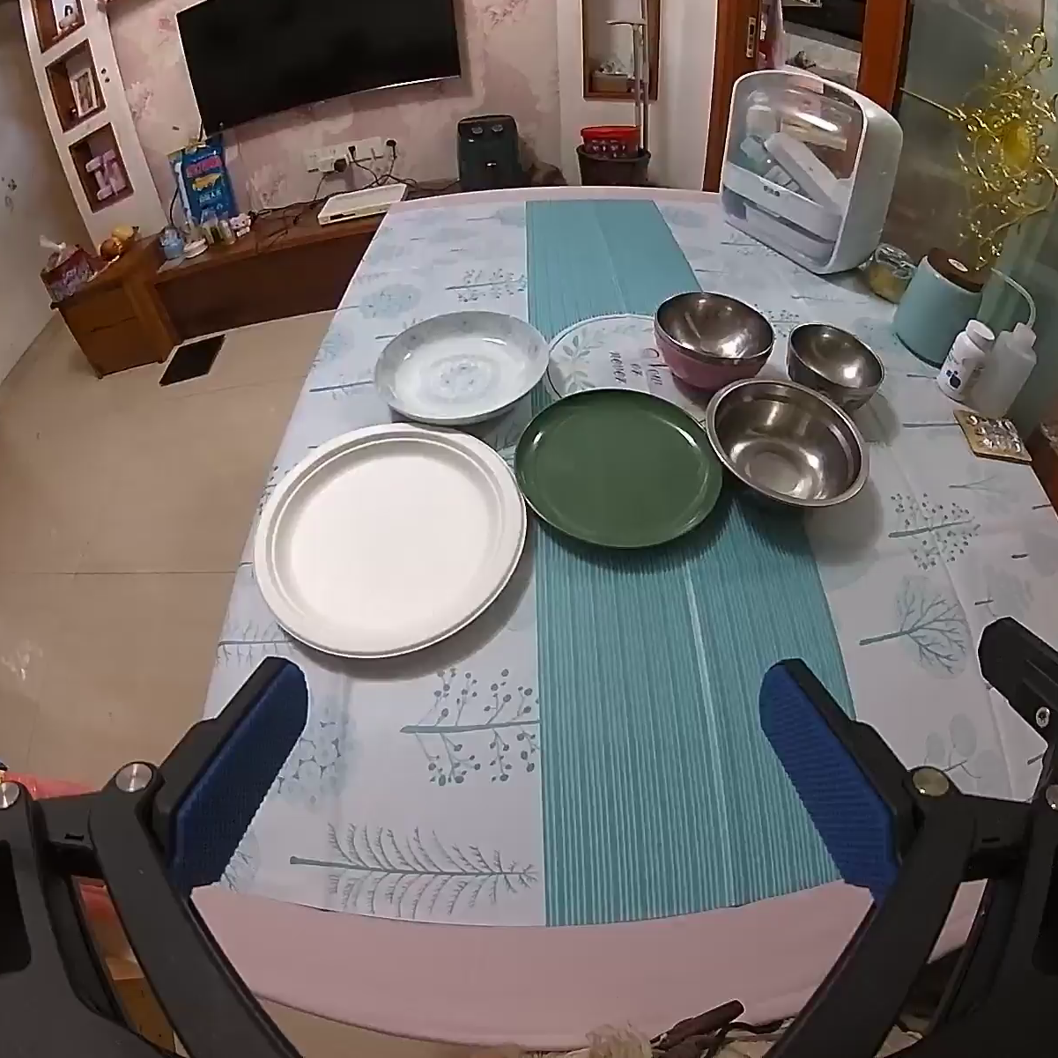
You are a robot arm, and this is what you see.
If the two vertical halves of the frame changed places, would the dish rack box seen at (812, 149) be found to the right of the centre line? no
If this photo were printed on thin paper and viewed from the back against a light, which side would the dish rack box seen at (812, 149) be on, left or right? left
